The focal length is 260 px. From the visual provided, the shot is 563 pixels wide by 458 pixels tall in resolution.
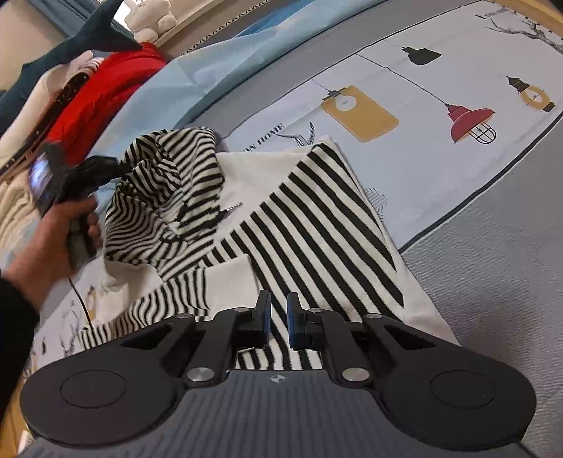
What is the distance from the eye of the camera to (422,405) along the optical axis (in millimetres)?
42

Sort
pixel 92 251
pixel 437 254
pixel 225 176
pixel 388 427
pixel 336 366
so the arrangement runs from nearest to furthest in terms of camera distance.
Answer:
1. pixel 388 427
2. pixel 336 366
3. pixel 437 254
4. pixel 92 251
5. pixel 225 176

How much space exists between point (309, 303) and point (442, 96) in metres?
0.293

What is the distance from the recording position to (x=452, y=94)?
0.241 metres

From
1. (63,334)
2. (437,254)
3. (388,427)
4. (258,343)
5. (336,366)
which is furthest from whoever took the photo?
(63,334)

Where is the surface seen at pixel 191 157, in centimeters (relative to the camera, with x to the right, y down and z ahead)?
(-13.7, -12.4, 38.4)

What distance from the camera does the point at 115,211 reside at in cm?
39.8

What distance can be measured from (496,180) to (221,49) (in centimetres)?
58.4

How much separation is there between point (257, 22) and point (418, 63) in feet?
1.896

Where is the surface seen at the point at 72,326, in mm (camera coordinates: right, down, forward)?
(-501, 217, 466)

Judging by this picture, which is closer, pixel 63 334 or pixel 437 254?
pixel 437 254

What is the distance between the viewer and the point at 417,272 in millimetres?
201

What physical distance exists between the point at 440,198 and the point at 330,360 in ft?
0.703

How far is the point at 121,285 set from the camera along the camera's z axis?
38.4cm

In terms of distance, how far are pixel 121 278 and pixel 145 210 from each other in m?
0.120

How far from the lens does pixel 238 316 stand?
0.094 meters

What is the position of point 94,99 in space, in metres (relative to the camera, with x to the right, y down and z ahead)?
(-0.466, -0.346, 0.475)

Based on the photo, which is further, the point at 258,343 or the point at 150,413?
the point at 258,343

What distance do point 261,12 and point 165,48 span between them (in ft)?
1.379

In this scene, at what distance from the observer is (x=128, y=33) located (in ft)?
1.836

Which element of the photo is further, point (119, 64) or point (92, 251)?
point (119, 64)

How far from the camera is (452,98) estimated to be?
239mm

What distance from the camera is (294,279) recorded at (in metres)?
0.243
